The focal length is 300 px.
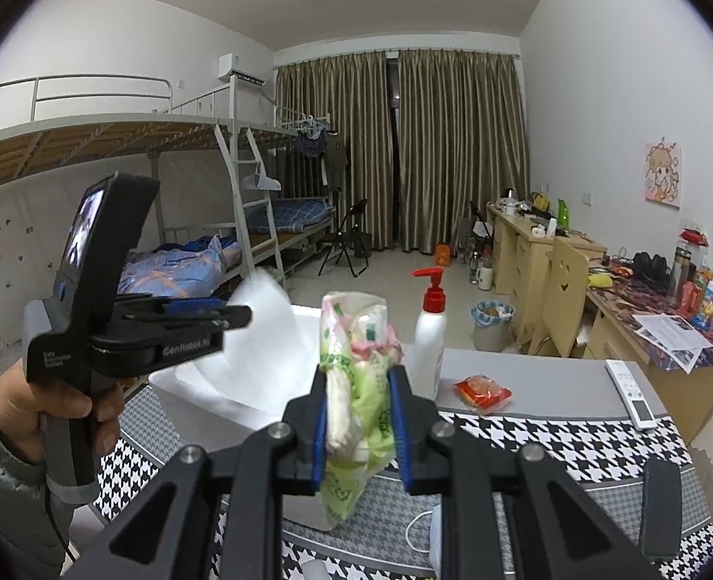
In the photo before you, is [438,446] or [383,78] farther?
[383,78]

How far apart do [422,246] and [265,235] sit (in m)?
2.01

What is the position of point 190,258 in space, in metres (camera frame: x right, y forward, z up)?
(-0.980, 1.561, 0.189)

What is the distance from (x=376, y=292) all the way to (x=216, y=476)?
263.6 cm

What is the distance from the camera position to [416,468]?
0.07 meters

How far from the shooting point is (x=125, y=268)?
141.8cm

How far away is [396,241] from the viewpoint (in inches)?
160.27

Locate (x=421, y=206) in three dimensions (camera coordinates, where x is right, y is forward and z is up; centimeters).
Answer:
(81.7, 360.4, 105.3)

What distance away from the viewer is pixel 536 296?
1.59m

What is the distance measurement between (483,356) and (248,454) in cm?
51.3

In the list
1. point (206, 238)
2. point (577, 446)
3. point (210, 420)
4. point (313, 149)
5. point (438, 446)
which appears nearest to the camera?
point (438, 446)

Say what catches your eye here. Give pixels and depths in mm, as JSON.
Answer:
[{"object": "red-capped pump bottle", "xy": [429, 336], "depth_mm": 346}, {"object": "soft tissue pack", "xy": [357, 349], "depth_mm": 115}]

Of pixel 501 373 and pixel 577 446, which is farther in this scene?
pixel 501 373

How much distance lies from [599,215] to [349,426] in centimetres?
219.2

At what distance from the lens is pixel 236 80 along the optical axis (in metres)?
1.62

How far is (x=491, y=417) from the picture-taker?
0.36 metres

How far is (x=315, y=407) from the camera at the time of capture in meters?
0.09

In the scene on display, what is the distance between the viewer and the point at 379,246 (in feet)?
12.97
